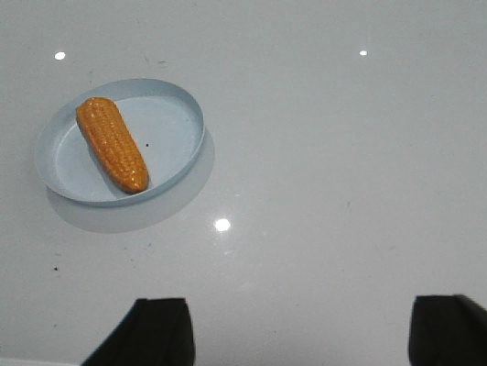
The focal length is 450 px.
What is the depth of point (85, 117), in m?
0.484
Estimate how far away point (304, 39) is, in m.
0.611
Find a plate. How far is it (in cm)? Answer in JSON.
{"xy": [163, 116], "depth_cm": 53.6}
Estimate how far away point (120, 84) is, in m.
0.549
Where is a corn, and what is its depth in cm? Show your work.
Pixel: (101, 121)
Edges: (96, 155), (131, 136)
Apparent size = sqrt((131 - 96)^2 + (155 - 136)^2) = 40 px
True size ≈ 3.9 cm
Distance = focal length * true size / apparent size = 450 * 3.9 / 40 = 43.9 cm
